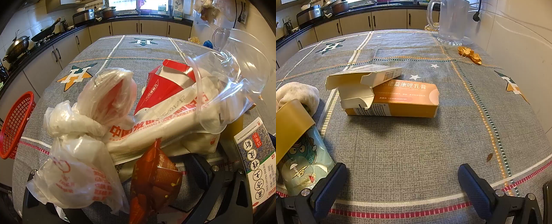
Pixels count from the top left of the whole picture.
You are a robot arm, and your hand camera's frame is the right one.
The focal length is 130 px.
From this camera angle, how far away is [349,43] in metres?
0.328

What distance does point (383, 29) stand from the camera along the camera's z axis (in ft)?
3.964

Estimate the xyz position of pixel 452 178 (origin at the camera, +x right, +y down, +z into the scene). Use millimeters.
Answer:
(36, 58, 104)

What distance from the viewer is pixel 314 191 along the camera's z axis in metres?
0.052

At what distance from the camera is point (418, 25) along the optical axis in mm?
1203

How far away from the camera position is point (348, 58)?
251 millimetres

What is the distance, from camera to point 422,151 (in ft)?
0.398

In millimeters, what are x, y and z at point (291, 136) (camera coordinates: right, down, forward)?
(-92, 15, 66)

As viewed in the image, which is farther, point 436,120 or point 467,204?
point 436,120

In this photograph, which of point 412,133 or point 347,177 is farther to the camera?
point 412,133

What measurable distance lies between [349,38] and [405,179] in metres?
0.475

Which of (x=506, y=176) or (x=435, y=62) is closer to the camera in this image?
(x=506, y=176)

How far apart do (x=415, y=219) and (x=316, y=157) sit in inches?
3.82

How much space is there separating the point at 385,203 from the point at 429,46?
1.083ft

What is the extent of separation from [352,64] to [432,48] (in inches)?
7.49

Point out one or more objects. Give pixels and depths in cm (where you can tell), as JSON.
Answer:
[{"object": "orange medicine box", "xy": [403, 100], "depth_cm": 12.7}, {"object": "white cloth", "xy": [299, 94], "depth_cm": 10.1}, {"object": "clear pitcher", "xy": [450, 20]}, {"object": "open white box", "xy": [360, 80], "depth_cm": 10.2}]

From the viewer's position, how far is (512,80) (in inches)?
9.57

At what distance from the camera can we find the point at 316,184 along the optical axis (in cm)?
5.9
